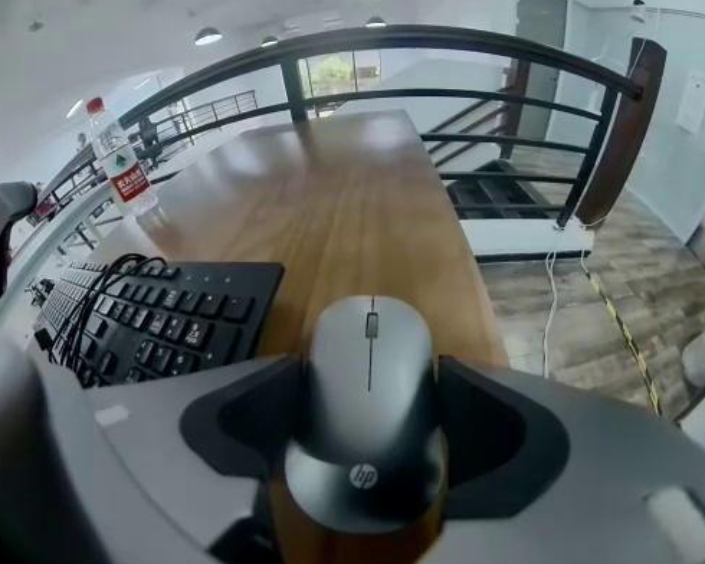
How far does point (557, 193) lie from the point of view of this shot, in cm? Reply in plain English.
Answer:
Judging by eye, point (557, 193) is 136.8 centimeters from the camera.
need distance point (266, 379) to point (557, 193)
(Unit: cm) Reply in plain English.
Answer:
The straight-line distance between point (266, 379) and point (557, 193) is 240.4 centimeters.
Quick one: depth of point (294, 190), in cm? Reply in plain English.
Answer:
The camera sees point (294, 190) at a depth of 26.1 centimeters.
depth check: point (325, 246) vs point (266, 379), which is farther
Reply in plain English.
Answer:
Measured from the camera, the farther of point (325, 246) and point (266, 379) is point (325, 246).
Measured from the camera, is point (253, 256) farther than point (255, 134)?
Answer:
no
